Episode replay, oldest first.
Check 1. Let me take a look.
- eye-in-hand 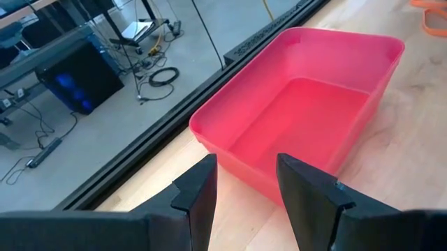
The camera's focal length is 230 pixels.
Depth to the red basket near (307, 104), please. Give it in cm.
27.2
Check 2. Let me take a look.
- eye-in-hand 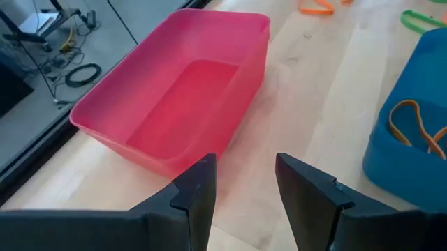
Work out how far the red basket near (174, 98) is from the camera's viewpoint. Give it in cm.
27.9
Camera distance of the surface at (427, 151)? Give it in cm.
18.5
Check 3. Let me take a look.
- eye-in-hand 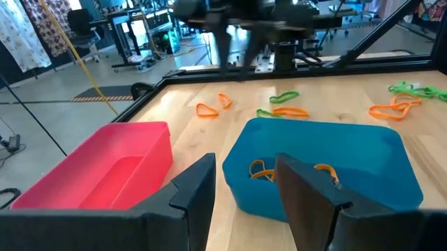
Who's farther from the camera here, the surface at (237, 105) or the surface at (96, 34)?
surface at (96, 34)
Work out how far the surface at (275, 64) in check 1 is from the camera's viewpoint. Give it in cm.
28.0
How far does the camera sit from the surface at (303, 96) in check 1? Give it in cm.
28.3
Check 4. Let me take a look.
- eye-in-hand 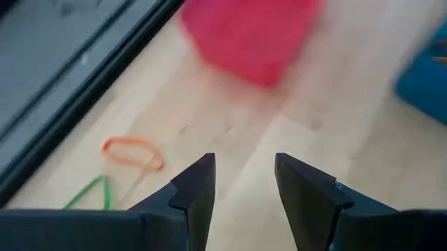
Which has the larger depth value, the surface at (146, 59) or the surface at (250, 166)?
surface at (146, 59)
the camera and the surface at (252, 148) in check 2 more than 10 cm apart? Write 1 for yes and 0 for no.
1
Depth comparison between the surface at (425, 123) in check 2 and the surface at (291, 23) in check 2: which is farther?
surface at (291, 23) in check 2
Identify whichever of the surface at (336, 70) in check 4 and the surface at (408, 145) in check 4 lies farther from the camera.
surface at (336, 70) in check 4
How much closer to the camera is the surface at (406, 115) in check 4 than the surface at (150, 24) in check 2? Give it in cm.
194.0
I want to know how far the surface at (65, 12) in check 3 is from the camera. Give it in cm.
396.8
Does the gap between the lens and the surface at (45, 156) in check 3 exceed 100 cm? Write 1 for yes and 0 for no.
1
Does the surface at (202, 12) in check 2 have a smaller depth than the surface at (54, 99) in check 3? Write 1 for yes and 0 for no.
1
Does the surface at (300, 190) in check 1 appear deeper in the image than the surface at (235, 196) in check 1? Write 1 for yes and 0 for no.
0
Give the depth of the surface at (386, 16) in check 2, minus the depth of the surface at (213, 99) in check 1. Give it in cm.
7.6
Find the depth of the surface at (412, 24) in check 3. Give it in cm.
361.5
